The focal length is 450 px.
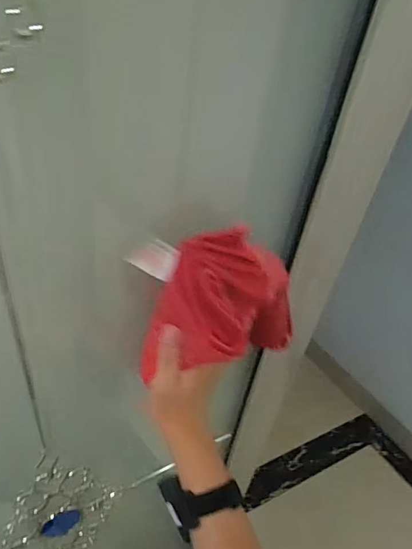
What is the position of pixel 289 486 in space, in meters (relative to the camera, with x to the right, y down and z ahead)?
(0.307, 0.782, 1.577)

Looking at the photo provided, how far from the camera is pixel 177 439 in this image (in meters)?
0.412

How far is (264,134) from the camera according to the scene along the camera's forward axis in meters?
0.429

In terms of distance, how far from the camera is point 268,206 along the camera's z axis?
1.495ft

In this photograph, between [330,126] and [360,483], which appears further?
[360,483]

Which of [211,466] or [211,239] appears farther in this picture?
[211,466]

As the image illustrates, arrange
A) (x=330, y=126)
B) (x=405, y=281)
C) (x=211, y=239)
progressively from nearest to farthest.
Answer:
(x=211, y=239) → (x=330, y=126) → (x=405, y=281)

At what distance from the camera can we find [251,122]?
0.432 metres

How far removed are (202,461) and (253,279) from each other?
0.186 m

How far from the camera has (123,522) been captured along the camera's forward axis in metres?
1.306

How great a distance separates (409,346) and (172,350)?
27.3 centimetres

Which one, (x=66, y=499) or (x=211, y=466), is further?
(x=66, y=499)

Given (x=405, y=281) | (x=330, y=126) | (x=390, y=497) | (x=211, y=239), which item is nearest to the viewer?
(x=211, y=239)

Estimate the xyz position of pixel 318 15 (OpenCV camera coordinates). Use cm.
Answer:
(8.0, -18.4, 37.6)

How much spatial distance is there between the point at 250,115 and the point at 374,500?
1849 mm

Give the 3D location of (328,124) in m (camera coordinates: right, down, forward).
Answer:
(0.099, -0.119, 0.410)

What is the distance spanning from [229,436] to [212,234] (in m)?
0.396

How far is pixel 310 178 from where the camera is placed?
0.438 metres

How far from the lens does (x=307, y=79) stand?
1.308ft

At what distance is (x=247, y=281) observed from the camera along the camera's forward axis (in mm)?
380

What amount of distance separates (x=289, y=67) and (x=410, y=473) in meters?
1.778

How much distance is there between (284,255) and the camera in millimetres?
479

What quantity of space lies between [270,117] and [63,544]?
57.5 centimetres
